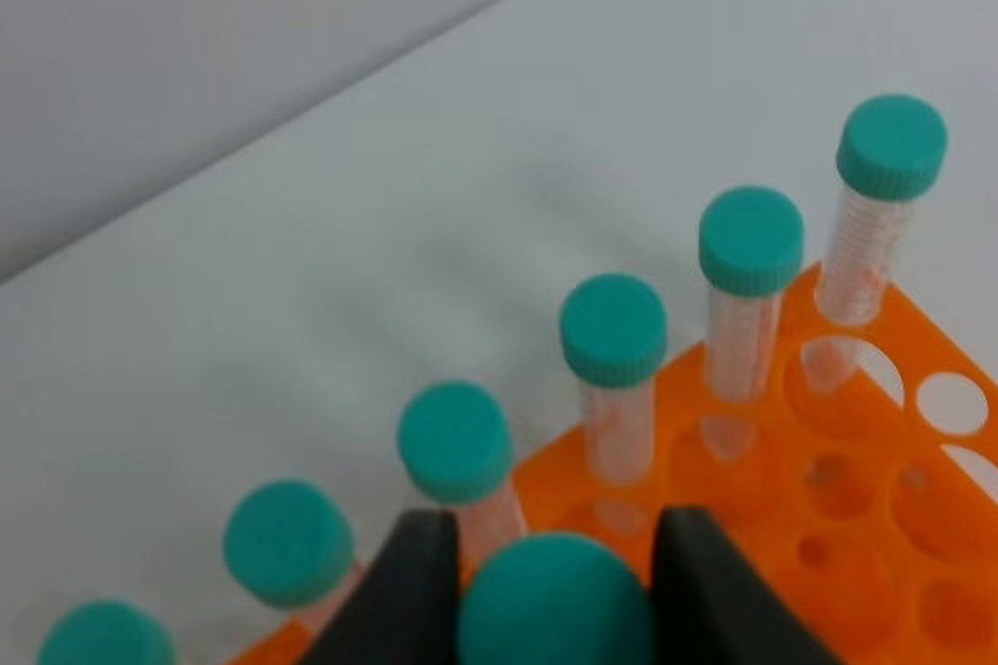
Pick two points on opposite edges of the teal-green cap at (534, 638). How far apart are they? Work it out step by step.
Real size: about 1.9 cm
Edge pixels: (456, 638), (651, 638)
Size in the image = 651 - 456 = 195 px
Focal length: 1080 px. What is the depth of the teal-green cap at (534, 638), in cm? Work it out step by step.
Distance from the camera = focal length * real size / size in the image = 1080 * 1.9 / 195 = 10.5 cm
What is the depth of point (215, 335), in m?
0.350
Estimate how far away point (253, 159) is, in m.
0.387
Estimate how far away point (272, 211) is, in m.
0.375
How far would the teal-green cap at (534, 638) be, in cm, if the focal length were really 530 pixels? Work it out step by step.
Distance from the camera = focal length * real size / size in the image = 530 * 1.9 / 195 = 5.2 cm
